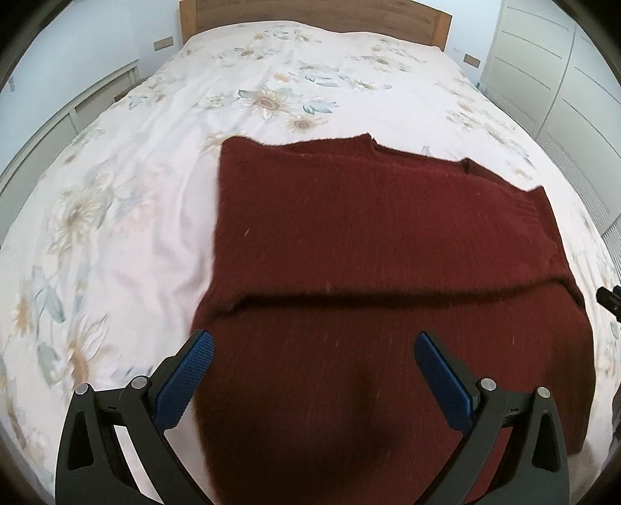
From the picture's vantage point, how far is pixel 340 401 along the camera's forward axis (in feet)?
0.441

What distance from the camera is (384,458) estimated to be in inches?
4.49

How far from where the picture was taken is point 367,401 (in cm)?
13.5

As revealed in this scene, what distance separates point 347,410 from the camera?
0.432ft

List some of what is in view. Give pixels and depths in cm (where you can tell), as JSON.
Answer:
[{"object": "wooden headboard", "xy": [310, 15]}, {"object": "bed", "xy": [155, 175], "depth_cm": 24.9}, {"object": "dark red knitted sweater", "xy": [369, 232], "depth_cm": 19.9}]

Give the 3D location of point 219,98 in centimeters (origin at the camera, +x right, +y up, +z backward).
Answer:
(-19.5, 34.3, -38.9)

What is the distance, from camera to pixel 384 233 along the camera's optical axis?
20.0cm

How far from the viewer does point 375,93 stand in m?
0.444

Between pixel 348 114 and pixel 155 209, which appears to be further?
pixel 348 114

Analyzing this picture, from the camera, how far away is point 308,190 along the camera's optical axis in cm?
22.0

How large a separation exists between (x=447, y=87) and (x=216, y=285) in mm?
1056

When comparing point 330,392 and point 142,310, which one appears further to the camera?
point 142,310

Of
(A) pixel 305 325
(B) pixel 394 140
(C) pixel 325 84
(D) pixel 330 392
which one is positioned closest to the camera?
(D) pixel 330 392

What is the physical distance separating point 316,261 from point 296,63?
0.761 metres

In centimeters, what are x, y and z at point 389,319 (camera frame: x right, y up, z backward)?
(5.7, -4.1, -16.5)

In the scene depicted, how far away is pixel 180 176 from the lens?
24.7cm

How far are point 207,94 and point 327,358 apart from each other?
1.890 ft

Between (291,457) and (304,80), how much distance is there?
66.0 cm
